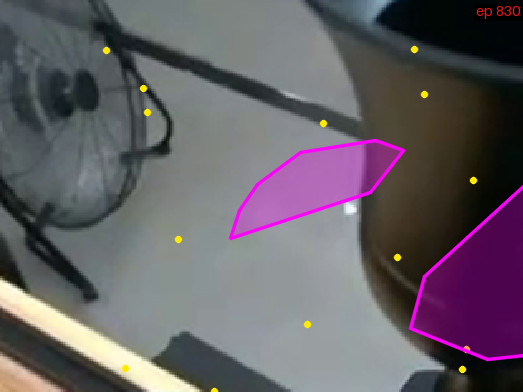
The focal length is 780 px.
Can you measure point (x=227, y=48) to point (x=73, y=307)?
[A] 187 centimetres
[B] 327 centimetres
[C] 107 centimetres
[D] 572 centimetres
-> C
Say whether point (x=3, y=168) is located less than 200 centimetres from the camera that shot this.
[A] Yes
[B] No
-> A
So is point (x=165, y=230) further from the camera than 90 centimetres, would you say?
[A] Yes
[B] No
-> A
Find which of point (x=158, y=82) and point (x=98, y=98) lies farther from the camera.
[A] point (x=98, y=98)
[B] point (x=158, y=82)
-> B
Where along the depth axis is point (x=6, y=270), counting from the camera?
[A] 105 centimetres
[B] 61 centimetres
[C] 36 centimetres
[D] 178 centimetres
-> B
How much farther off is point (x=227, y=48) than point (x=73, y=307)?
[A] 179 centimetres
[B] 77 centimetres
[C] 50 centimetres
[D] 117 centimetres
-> B
